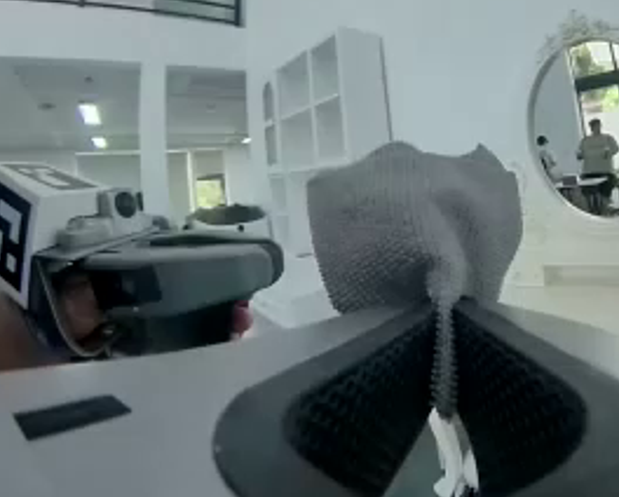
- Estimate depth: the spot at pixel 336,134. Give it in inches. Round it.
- 57 inches
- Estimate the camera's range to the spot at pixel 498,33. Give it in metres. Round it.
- 0.89 metres
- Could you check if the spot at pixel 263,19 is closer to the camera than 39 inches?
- No
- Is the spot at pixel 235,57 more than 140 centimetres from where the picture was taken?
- Yes
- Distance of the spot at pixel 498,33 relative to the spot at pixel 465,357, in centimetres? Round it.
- 119 centimetres
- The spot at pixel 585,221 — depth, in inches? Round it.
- 33 inches
